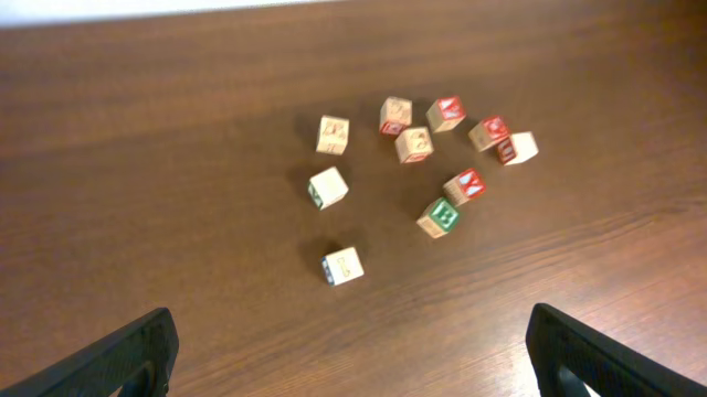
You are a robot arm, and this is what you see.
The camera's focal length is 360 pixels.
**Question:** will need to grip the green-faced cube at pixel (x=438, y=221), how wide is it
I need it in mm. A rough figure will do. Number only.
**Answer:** 41

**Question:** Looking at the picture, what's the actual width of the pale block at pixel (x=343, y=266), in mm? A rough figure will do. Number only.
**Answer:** 35

